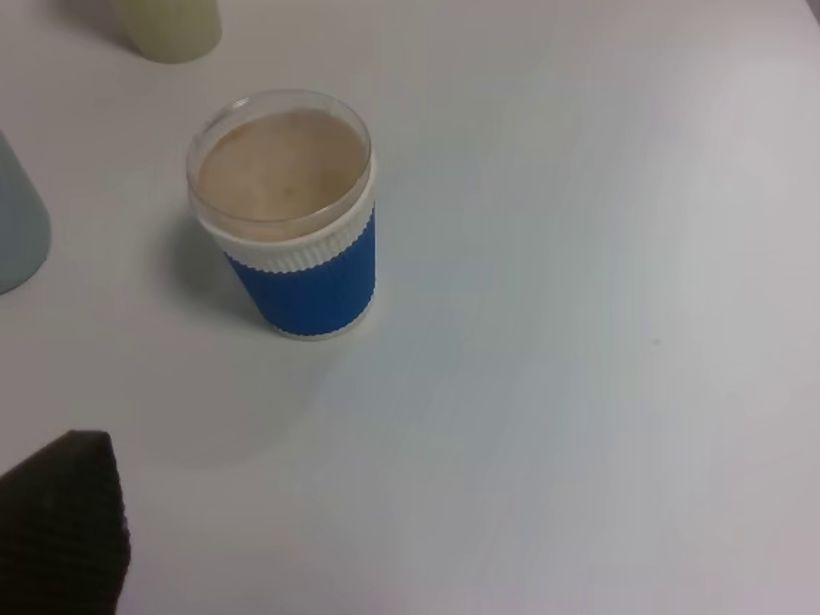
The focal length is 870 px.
The horizontal offset in the image from the tool tip to the bottle at [23, 217] is 205 mm left.
The lateral shift required before the jaws line up with the cup at [306, 268] is 65 mm left.
Along the tool axis, the cup at [306, 268] sits beyond the tool tip by 223 mm.
